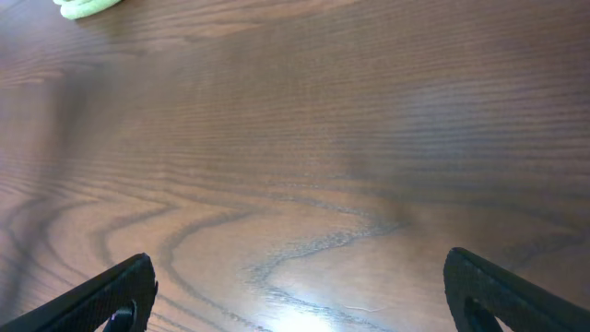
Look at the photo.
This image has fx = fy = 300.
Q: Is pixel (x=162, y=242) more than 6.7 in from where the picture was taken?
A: yes
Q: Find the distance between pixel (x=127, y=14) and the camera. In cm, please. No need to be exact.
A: 41
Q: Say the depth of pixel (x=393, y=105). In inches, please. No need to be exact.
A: 8
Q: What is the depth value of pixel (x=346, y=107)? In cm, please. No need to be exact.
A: 22
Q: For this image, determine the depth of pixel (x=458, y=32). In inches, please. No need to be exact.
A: 8
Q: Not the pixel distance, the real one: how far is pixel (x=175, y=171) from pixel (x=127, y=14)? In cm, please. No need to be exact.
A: 27
